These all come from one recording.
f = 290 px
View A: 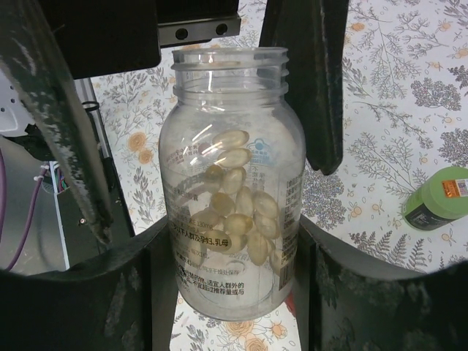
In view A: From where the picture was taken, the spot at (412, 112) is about 43cm away.
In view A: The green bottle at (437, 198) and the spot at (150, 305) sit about 30cm from each other.
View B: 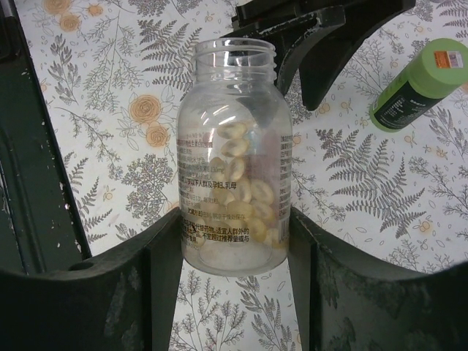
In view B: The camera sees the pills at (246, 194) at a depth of 11cm.
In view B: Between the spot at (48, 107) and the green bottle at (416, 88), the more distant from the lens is the spot at (48, 107).
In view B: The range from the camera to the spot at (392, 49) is 39cm.
